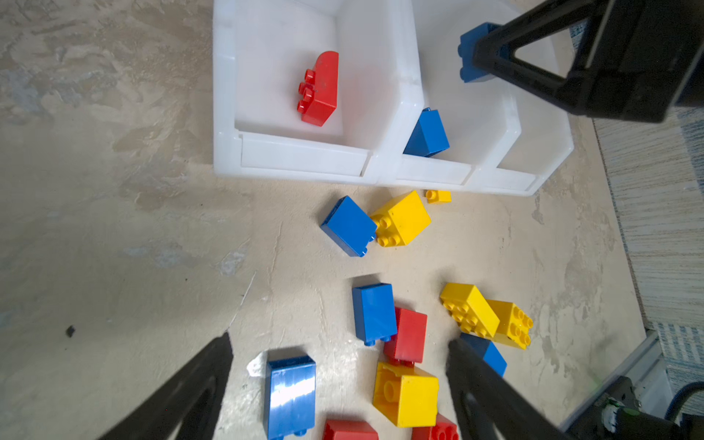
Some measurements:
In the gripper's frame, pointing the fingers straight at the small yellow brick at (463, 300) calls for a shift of 119 mm to the right and 86 mm down.
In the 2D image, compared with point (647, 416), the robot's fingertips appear higher.
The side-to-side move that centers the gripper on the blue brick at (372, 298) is 29 mm to the right.
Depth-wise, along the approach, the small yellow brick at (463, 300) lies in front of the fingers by 112 mm.
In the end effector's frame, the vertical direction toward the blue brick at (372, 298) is down.
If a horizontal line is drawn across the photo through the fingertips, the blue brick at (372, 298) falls above it.
